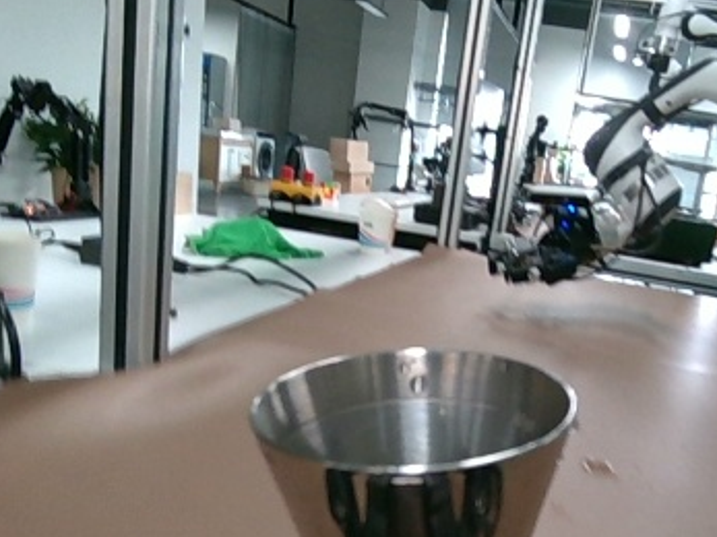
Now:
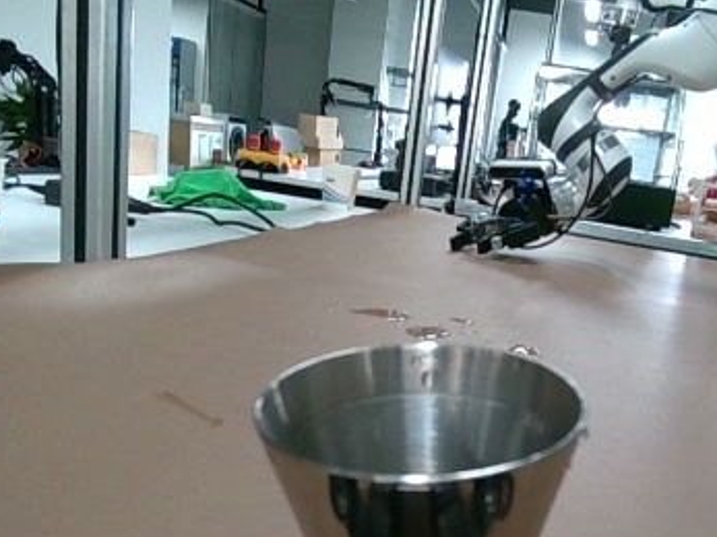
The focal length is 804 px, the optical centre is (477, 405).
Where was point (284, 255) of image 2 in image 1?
[328, 332]
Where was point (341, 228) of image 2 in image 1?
[383, 284]
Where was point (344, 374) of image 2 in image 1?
moved
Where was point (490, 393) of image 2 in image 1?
moved
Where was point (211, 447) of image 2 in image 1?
out of view
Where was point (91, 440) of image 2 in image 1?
out of view
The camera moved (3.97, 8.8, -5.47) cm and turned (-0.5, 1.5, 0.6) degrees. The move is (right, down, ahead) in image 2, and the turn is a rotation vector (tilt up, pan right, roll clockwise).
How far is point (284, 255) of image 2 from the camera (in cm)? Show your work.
Same point in image 1: (328, 332)
Lens distortion: small
With the camera's turn undone = (328, 332) rotated by (0.5, -1.5, -0.6) degrees = (305, 326)
Shift in y = 326 - 255 = 71 px
Pixels from centre = 326 - 405 = -79 px
Depth = (focal length * move down - pixels from centre * move ahead) / shift = (804 * 8.8 - (-79) * (-5.47)) / 71 = (7075.2 - 432.13) / 71 = 6643.07 / 71 = 93.6 cm
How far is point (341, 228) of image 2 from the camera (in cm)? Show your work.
Same point in image 1: (383, 284)
Lens distortion: small
With the camera's turn undone = (383, 284) rotated by (0.5, -1.5, -0.6) degrees = (360, 277)
Shift in y = 277 - 228 = 49 px
Pixels from centre = 277 - 405 = -128 px
Depth = (focal length * move down - pixels from centre * move ahead) / shift = (804 * 8.8 - (-128) * (-5.47)) / 49 = (7075.2 - 700.16) / 49 = 6375.04 / 49 = 130.1 cm
